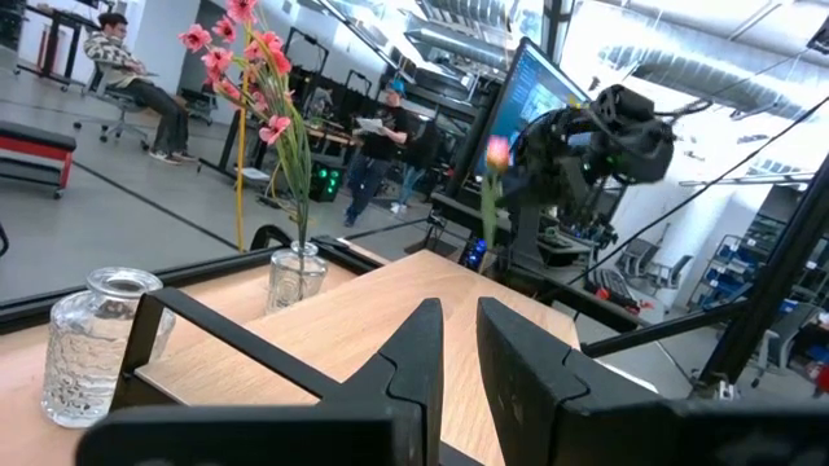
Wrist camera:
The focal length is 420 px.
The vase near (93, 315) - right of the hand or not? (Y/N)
N.
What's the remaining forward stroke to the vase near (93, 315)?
About 141 mm.
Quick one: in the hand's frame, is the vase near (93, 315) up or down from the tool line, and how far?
86 mm down.
